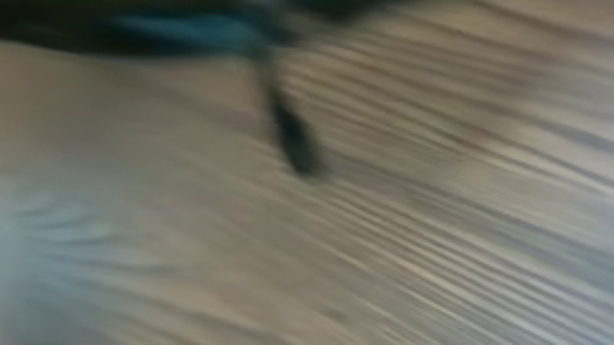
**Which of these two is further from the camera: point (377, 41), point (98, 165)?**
point (98, 165)

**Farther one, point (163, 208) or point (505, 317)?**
point (163, 208)

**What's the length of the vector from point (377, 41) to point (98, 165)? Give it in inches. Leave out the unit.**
7.7

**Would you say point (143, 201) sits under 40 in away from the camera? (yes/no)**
Yes.

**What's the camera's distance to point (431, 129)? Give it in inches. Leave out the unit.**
11.9

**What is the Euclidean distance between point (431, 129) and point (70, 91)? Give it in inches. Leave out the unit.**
9.5

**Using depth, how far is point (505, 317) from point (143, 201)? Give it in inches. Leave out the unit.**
8.0

